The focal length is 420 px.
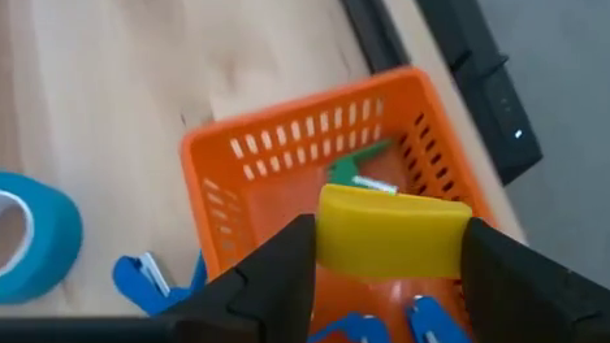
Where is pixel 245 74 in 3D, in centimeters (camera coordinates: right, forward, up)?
(-3.5, 25.4, 5.8)

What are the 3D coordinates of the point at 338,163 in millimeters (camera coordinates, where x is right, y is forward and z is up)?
(18, 216, 4)

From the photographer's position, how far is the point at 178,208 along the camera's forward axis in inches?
9.18

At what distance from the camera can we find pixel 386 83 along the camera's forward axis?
0.19 m

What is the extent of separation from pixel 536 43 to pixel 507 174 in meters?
0.83

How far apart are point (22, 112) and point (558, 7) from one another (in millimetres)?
1448

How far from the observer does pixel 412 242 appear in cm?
9.5

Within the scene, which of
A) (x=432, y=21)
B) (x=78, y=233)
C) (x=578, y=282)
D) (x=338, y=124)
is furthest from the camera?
(x=432, y=21)

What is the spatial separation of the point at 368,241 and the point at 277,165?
13.0 centimetres

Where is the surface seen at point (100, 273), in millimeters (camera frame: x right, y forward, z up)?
(-103, 226, -52)

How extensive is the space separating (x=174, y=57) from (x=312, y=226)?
0.645 feet

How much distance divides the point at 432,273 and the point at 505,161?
53.8cm

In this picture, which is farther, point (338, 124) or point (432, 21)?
point (432, 21)

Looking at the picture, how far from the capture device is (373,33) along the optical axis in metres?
0.24

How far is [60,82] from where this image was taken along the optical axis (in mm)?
259

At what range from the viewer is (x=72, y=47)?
0.27 metres

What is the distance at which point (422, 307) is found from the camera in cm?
19.5

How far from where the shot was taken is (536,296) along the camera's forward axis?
65 mm

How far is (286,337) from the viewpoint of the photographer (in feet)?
0.25

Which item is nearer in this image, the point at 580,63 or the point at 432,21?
the point at 432,21

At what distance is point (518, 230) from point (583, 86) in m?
1.21

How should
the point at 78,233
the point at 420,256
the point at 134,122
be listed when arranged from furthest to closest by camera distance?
1. the point at 134,122
2. the point at 78,233
3. the point at 420,256

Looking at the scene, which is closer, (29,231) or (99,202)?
(29,231)
